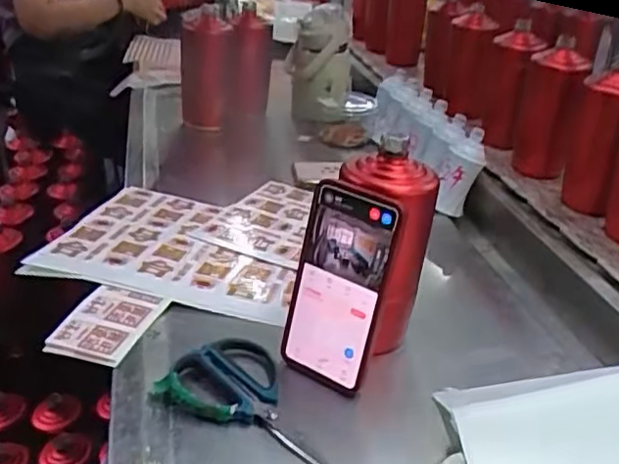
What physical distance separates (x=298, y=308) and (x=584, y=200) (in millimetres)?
501

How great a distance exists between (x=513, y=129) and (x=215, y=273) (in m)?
0.543

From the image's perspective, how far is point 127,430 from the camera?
0.479 metres

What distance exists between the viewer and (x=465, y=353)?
595mm

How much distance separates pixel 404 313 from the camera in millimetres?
576

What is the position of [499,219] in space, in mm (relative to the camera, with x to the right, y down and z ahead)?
(263, -17, 858)

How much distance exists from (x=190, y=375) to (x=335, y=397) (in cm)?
12.2

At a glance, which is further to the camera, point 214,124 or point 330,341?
point 214,124

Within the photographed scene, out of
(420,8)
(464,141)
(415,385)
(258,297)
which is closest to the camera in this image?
(415,385)

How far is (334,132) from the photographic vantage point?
3.709 feet

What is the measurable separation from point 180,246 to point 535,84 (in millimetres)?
585

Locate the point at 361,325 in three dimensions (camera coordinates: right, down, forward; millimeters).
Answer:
(43, 76, 507)

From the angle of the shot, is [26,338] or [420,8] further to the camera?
[420,8]

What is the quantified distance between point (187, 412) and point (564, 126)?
0.691 m

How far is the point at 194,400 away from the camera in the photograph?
503 millimetres

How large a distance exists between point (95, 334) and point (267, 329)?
15.2 centimetres

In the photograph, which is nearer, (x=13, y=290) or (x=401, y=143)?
(x=401, y=143)

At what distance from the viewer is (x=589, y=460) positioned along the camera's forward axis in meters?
0.449

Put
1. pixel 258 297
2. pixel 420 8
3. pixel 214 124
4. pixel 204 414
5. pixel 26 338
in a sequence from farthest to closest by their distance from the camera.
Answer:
pixel 420 8, pixel 26 338, pixel 214 124, pixel 258 297, pixel 204 414

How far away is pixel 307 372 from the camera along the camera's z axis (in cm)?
54.1

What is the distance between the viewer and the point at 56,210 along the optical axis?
1196 mm

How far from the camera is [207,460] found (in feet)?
1.511

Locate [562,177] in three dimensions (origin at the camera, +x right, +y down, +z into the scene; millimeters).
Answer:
(365, -79, 885)
